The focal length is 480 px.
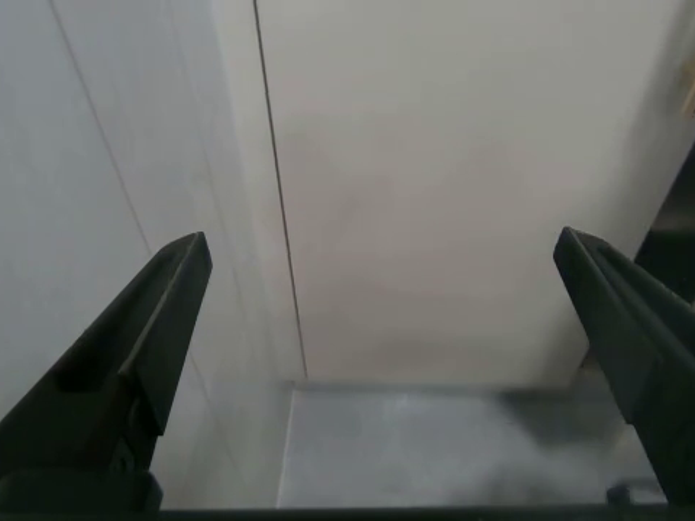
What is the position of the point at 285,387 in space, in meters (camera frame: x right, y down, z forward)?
(-0.093, 0.192, 0.713)

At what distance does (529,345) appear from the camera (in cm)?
63.7

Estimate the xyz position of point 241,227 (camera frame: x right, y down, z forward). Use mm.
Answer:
(-98, -30, 435)

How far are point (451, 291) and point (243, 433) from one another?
28.2cm

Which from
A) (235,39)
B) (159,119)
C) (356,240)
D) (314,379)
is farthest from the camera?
(314,379)

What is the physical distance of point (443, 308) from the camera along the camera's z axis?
0.585m

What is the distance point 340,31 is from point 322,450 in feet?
1.974

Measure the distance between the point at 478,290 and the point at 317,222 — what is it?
21.5cm

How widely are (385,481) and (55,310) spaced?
0.632m

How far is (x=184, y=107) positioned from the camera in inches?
11.64

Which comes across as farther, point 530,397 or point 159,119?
point 530,397

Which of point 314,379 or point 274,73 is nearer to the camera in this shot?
point 274,73

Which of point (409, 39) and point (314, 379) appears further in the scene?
point (314, 379)

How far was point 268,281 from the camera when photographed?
1.779 feet

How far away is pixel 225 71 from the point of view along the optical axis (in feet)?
1.219

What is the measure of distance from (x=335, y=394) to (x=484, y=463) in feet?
0.856

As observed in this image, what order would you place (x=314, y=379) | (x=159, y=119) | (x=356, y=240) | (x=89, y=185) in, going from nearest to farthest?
(x=89, y=185) → (x=159, y=119) → (x=356, y=240) → (x=314, y=379)

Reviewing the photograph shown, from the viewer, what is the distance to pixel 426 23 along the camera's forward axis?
0.365 meters

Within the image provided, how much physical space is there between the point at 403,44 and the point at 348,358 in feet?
1.350

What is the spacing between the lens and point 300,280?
54.5 centimetres

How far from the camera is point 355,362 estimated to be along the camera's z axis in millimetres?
654

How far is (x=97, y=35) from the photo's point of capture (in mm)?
201

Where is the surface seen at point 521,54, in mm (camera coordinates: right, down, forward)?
(142, -168, 381)
